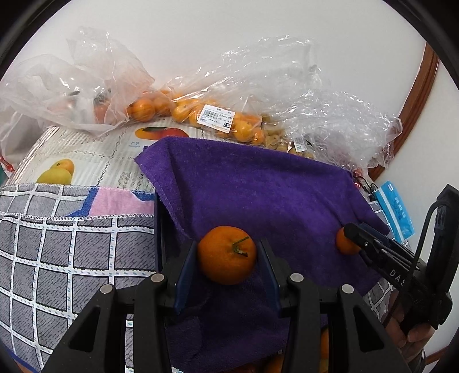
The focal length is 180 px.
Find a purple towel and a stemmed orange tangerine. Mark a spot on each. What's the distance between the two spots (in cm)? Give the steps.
Purple towel: at (258, 195), depth ≈ 21.0 cm
Stemmed orange tangerine: at (226, 254), depth ≈ 11.0 cm
Difference across the image ≈ 5.6 cm
Depth difference = 21.0 - 11.0 = 10.0 cm
Straight-line distance = sqrt(difference across the image^2 + depth difference^2) = sqrt(5.6^2 + 10.0^2) = 11.5 cm
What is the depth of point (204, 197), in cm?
18.2
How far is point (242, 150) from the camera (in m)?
0.213
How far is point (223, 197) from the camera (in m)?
0.191
